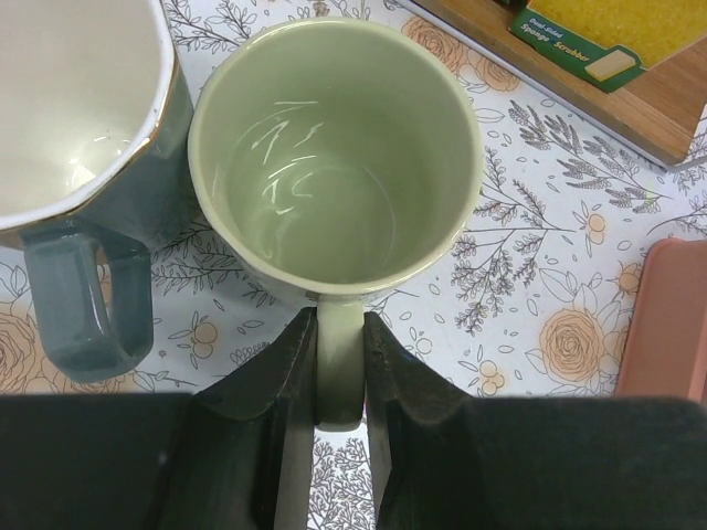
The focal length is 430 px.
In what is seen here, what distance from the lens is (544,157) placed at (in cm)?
24.4

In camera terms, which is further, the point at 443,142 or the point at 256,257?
the point at 443,142

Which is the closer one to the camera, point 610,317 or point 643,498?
point 643,498

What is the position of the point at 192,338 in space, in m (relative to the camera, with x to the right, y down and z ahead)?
(-0.070, 0.032, 0.199)

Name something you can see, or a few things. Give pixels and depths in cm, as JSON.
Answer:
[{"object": "pale green mug", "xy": [335, 155], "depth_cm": 17.7}]

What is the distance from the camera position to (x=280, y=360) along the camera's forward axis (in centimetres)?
9.7

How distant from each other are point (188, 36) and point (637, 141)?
0.25 metres

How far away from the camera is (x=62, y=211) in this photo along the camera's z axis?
91 millimetres

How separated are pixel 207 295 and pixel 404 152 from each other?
0.11 m

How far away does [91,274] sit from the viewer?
0.343 feet

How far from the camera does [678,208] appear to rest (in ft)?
0.84

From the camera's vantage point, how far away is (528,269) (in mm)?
234

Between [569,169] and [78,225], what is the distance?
24.5 centimetres

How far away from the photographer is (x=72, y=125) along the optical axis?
18.7 cm

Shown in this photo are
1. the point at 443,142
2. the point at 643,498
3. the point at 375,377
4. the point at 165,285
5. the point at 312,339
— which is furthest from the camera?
the point at 165,285

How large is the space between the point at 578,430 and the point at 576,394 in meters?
0.23

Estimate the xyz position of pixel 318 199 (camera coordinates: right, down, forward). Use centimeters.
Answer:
(-1.1, -2.9, 18.2)

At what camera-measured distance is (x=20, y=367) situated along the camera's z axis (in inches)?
7.26
